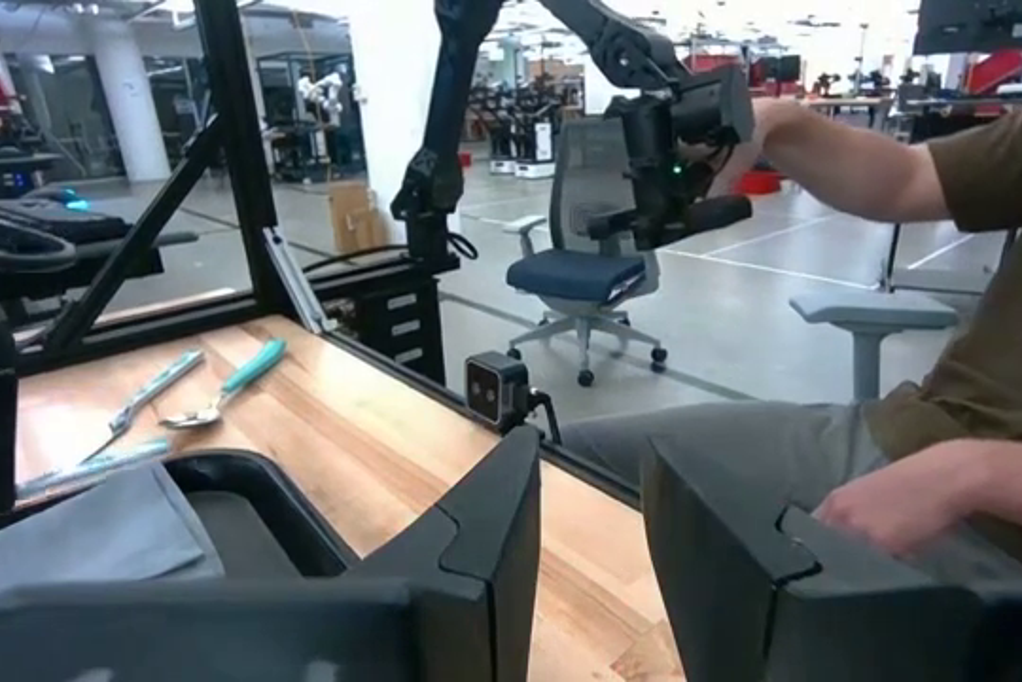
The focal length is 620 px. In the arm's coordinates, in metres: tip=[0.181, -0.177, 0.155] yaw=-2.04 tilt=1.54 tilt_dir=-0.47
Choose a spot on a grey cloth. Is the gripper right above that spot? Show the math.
Grey cloth: pixel (123, 533)
Where the gripper would land: below the picture
Offset right in the picture ≈ -0.241 m
Offset up in the picture ≈ 0.175 m
Picture right, in the arm's axes = (cos(yaw), sin(yaw)) = (cos(-2.04), sin(-2.04)) = (-0.452, -0.892)
Picture up, in the arm's axes = (-sin(yaw), cos(yaw)) = (0.892, -0.452)
Move = offset right × picture right + offset up × picture up = -0.241 × (-0.452, -0.892) + 0.175 × (0.892, -0.452) = (0.265, 0.136) m
New position = tip + move = (0.181, -0.177) + (0.265, 0.136) = (0.446, -0.041) m
Distance to move = √(0.265² + 0.136²) = 0.298 m
Lined up (within 0.02 m)? 0.298 ≥ 0.02, so no
